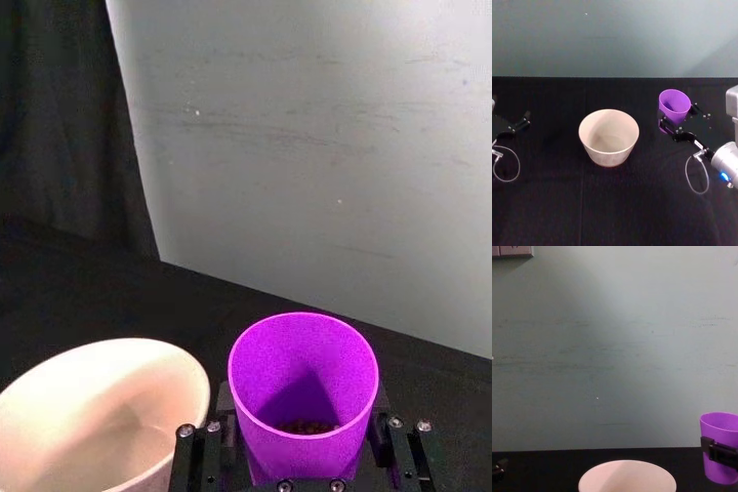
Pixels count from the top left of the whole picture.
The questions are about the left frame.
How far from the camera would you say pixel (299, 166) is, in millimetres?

Approx. 753 millimetres

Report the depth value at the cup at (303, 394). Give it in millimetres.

Approx. 167 millimetres

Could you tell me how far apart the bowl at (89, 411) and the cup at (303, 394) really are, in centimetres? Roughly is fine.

Approx. 21 centimetres

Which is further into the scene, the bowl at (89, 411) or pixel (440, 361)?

Pixel (440, 361)

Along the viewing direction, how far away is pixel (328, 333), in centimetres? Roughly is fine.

Approx. 16 centimetres

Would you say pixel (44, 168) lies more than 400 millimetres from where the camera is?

Yes

